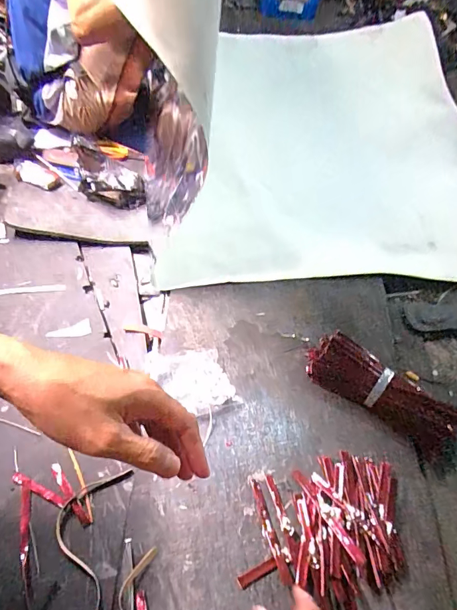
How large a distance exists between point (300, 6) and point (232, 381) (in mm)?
1866

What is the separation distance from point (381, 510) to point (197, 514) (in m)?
0.252

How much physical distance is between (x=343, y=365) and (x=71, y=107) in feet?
2.973

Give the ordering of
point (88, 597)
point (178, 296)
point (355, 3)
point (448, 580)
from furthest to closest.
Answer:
point (355, 3) > point (178, 296) > point (448, 580) > point (88, 597)

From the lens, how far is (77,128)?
3.700 feet

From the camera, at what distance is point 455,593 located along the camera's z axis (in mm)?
521

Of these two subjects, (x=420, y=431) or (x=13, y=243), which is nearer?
(x=420, y=431)

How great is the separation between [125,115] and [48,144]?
26.9 cm

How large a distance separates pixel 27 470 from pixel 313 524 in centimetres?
41.0

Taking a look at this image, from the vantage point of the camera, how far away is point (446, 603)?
510 mm

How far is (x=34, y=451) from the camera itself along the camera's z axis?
22.46 inches

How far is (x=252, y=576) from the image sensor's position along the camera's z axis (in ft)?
1.636

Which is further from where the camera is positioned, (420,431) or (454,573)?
(420,431)

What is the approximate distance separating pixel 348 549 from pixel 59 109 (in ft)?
3.740

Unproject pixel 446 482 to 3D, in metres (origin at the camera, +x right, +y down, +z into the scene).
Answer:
(0.323, 0.268, 0.618)

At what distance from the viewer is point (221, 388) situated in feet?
2.214

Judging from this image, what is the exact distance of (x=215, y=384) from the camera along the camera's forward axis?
67.6 cm

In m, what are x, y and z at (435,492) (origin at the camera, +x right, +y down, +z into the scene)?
(0.304, 0.280, 0.609)

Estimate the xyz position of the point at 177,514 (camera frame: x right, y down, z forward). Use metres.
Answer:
(-0.071, 0.291, 0.536)

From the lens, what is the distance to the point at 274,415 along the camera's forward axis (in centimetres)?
65.6

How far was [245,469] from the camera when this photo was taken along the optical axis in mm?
592

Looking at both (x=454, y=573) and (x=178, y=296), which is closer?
(x=454, y=573)

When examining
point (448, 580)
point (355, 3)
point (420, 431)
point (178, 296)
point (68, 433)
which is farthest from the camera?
point (355, 3)
